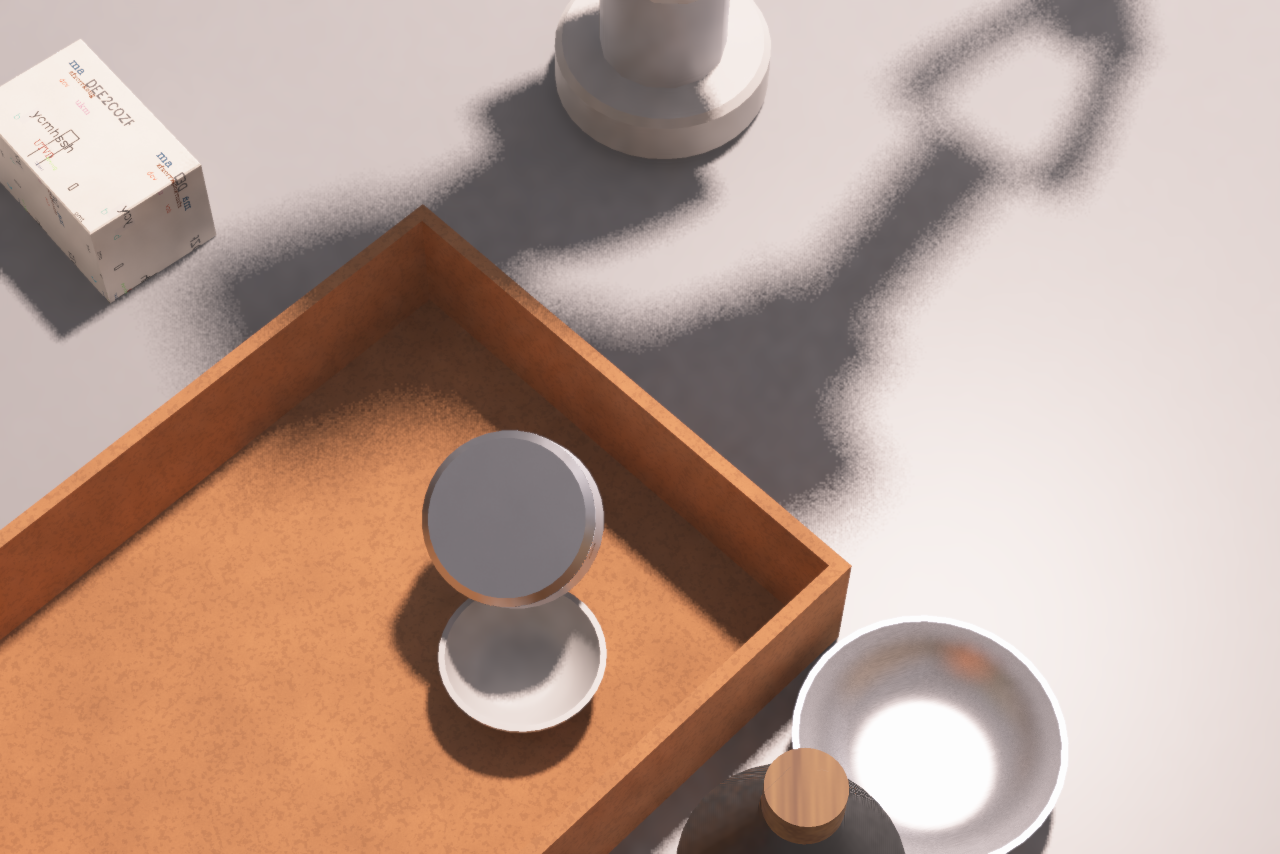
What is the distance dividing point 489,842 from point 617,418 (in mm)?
224

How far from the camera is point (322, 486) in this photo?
1.299 metres

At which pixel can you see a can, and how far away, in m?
[512,520], 1.205 m

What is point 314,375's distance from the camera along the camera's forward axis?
131.9 centimetres

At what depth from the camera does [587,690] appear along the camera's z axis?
1220 mm

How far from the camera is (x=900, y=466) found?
4.311ft

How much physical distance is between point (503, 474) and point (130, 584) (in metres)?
0.208

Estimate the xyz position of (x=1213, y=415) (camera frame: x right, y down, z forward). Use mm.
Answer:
(304, -6, 1333)

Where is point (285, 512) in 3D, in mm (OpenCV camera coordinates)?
(-182, 44, 1291)

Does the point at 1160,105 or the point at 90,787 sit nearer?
the point at 90,787

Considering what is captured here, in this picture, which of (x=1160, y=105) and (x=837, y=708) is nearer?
(x=837, y=708)

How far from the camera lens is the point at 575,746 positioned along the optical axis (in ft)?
4.020

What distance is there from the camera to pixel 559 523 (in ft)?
3.943

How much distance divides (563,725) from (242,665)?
0.532 feet

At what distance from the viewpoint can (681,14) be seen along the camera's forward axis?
1347mm

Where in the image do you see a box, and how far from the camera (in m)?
[100,171], 1.325 m

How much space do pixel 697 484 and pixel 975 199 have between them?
0.885 feet

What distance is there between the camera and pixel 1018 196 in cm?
140.7

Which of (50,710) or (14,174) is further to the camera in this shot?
(14,174)
